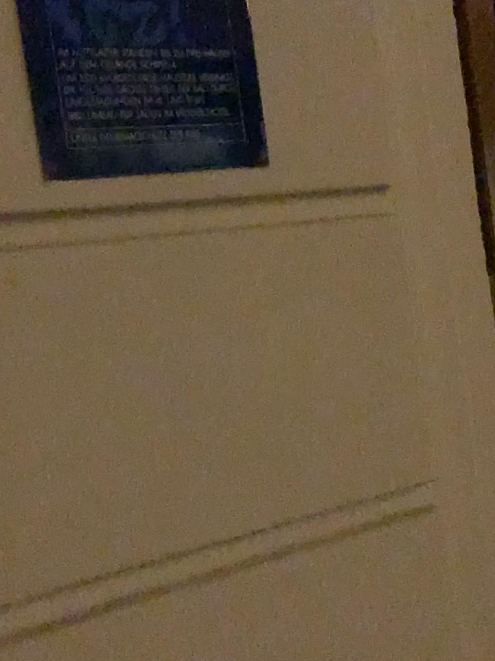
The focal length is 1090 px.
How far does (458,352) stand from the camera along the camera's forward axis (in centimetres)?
148

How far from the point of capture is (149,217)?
1170mm

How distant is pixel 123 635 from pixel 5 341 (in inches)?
12.7

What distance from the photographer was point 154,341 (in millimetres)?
1159

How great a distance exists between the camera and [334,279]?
130cm

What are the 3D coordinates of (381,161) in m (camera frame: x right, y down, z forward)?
(0.17, -0.21, 1.37)

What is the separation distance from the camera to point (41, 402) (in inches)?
42.7

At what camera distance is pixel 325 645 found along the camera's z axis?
126 centimetres

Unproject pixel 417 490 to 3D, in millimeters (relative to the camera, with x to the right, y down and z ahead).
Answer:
(211, 199, 1357)

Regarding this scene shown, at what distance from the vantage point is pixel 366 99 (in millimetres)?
1352

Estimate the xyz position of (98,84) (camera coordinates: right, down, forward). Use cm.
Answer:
(-15, -26, 113)

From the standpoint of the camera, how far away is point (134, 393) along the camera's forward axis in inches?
45.0

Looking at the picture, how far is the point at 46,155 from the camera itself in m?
1.10
